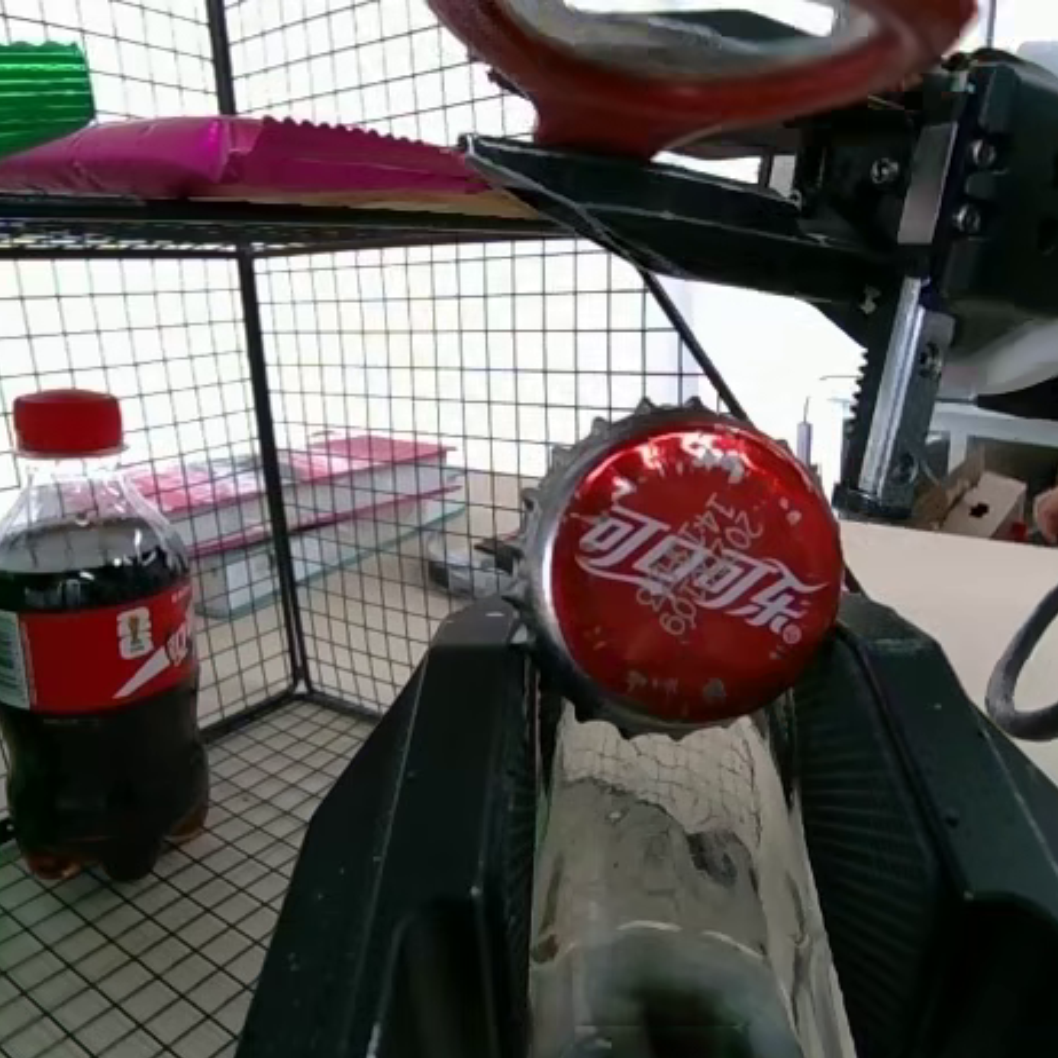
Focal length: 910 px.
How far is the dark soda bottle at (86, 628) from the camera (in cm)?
29.8
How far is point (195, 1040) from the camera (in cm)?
24.1
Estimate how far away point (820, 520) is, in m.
0.07
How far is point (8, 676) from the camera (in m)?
0.28
